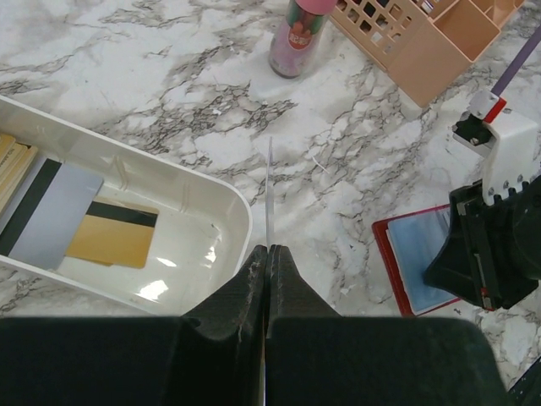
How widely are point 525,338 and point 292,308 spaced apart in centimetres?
42.7

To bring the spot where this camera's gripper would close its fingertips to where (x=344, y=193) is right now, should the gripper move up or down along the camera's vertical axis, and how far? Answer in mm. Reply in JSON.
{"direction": "up", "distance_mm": 31}

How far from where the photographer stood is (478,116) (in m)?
0.25

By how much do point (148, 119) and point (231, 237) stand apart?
145 millimetres

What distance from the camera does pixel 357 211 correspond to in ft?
1.26

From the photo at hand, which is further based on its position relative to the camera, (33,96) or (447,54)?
(447,54)

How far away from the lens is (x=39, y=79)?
348 mm

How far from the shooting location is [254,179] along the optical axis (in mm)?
368

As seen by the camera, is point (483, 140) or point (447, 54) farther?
point (447, 54)

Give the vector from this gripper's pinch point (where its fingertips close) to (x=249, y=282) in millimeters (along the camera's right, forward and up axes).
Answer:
(-7, -49, -1)

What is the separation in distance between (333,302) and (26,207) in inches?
10.77

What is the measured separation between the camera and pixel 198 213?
333 mm

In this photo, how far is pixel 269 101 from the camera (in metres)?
0.40

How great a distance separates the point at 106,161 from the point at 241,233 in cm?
12.3

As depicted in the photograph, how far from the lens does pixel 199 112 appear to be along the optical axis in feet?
1.24

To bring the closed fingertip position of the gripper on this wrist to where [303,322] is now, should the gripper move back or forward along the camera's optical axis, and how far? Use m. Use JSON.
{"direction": "back", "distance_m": 0.115}

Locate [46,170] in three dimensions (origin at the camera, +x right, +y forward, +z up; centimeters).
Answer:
(-18.8, 31.6, 2.7)

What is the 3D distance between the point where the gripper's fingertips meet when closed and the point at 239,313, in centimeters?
6.9

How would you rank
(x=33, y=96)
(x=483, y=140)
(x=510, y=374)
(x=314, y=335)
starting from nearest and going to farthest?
(x=314, y=335)
(x=483, y=140)
(x=33, y=96)
(x=510, y=374)

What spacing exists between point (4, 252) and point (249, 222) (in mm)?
190

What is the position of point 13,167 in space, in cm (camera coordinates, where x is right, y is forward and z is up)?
(-20.4, 30.0, 2.8)

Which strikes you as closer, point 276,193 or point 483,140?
point 483,140

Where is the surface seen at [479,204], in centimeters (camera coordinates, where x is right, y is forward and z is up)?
(15.7, 26.6, -0.1)

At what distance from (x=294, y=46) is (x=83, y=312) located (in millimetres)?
310

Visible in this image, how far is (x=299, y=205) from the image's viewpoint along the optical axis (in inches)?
14.58

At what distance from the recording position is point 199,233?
1.101 ft

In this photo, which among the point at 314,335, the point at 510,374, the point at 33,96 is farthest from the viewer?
the point at 510,374
